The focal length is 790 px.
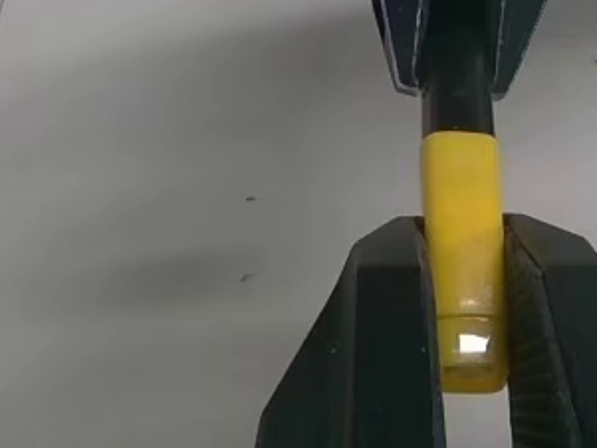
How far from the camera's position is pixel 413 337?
71 mm

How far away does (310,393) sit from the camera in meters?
0.071

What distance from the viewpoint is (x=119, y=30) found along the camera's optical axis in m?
0.291

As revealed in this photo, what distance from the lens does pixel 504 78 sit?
4.33 inches

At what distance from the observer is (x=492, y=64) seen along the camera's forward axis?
110 mm

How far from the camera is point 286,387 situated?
0.072m

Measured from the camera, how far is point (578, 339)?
0.068 metres

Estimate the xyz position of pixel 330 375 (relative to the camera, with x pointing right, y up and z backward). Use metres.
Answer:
(0.003, -0.014, -0.072)

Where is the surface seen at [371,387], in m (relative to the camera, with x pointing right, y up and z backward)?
(0.006, -0.014, -0.066)

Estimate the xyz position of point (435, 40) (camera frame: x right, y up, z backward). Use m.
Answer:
(0.020, 0.026, -0.110)

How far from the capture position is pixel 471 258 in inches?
3.57

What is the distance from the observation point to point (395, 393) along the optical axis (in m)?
0.065
